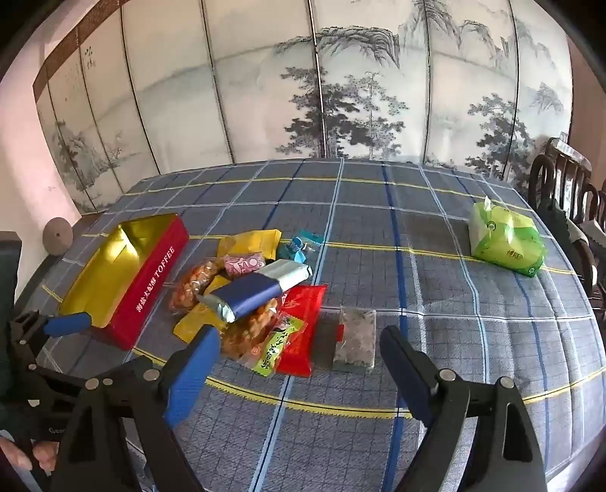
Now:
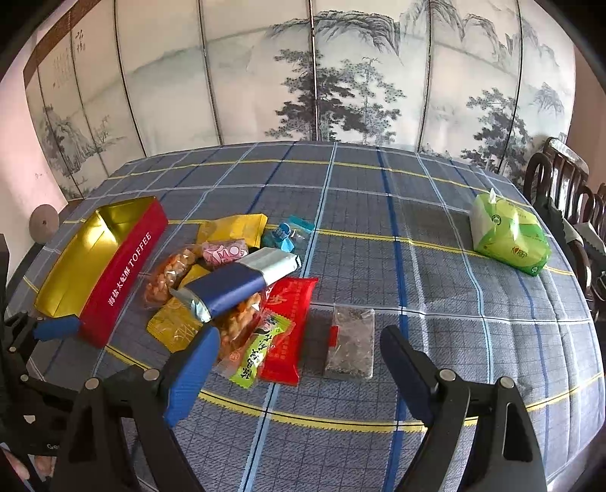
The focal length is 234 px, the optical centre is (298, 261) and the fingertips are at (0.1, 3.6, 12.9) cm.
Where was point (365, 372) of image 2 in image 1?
[367, 363]
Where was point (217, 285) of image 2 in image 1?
[239, 292]
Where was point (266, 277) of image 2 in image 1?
[281, 285]
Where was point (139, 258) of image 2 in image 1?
[164, 270]
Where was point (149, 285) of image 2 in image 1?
[175, 293]
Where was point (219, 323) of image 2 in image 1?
[240, 324]
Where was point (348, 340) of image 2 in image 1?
[353, 336]
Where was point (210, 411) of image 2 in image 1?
[232, 401]
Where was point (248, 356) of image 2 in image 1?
[267, 350]
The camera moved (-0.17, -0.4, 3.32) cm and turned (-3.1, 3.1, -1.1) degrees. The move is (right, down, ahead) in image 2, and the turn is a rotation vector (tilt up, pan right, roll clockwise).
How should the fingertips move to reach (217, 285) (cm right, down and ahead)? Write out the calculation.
Same point in image 1: (239, 292)
Lens distortion: small
Corrected for the turn = (239, 292) rotated by (3.1, -3.1, 1.1) degrees = (225, 278)
Shift in x = 225 - 217 = 8 px, too small to triangulate
Estimated depth ~ 19.0 cm
Right of the camera ~ -6.9 cm
Down from the camera ~ 2.0 cm
From the fingertips = (right, down, depth) - fingertips = (-6.9, 2.0, 19.0) - (0.1, 3.6, 12.9) = (-7.0, -1.6, 6.1) cm
Between the fingers? no
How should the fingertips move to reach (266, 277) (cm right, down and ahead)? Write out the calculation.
Same point in image 1: (281, 285)
Lens distortion: small
Corrected for the turn = (281, 285) rotated by (3.1, -3.1, 1.1) degrees = (268, 272)
Shift in y = 272 - 277 = -5 px, too small to triangulate
Estimated depth ~ 20.4 cm
Right of the camera = (x - centre x) * depth / focal length = (266 - 298) * 20.4 / 234 = -2.8 cm
Down from the camera = (y - centre y) * depth / focal length = (277 - 261) * 20.4 / 234 = 1.4 cm
From the fingertips = (right, down, depth) - fingertips = (-2.8, 1.4, 20.4) - (0.1, 3.6, 12.9) = (-2.9, -2.2, 7.5) cm
Between the fingers? no
